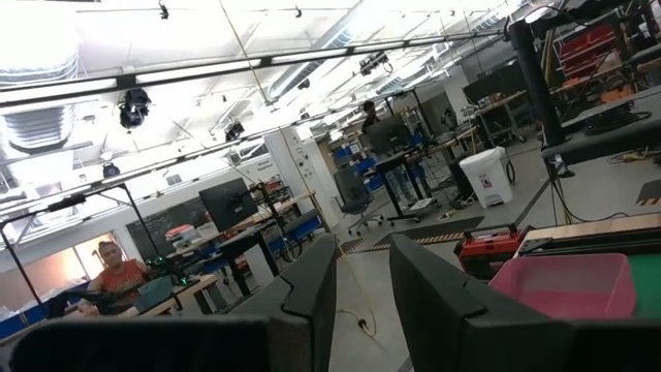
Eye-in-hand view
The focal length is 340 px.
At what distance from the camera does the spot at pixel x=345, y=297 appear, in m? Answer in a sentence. It's about 3.27 metres away.
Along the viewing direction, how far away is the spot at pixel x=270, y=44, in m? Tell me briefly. Looks like 4.35 metres.
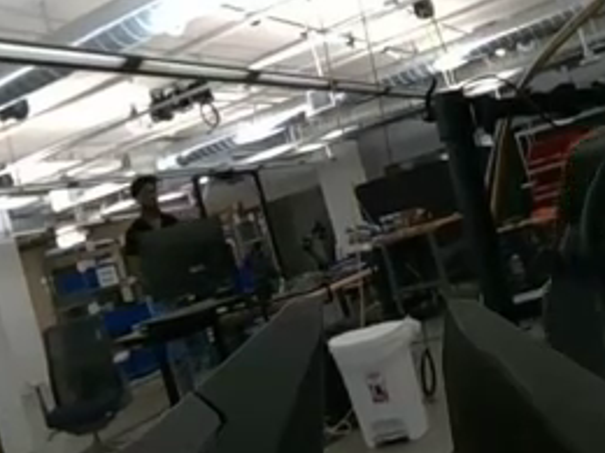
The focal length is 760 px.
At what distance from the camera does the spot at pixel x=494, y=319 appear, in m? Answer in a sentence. It's about 0.10 metres away.
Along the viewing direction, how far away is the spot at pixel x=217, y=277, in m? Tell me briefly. Looks like 4.82 metres.
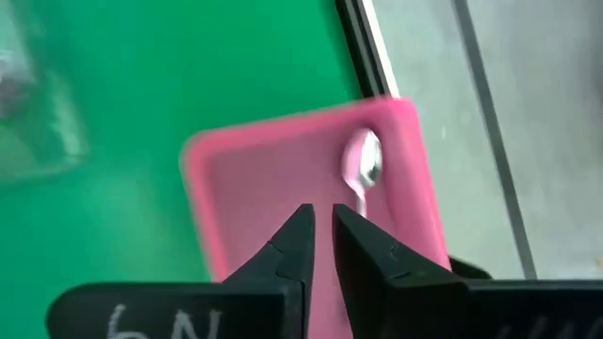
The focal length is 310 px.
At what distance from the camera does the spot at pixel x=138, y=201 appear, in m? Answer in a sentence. It's about 0.26 metres away.
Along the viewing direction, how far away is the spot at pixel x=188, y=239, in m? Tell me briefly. Looks like 0.27 metres.
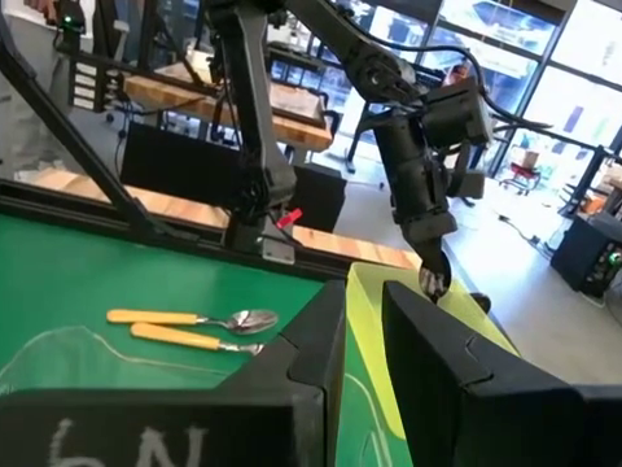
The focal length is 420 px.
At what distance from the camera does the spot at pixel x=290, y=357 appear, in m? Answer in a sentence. It's about 0.07 metres away.
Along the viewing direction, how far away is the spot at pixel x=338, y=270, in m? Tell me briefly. Looks like 0.70 metres.
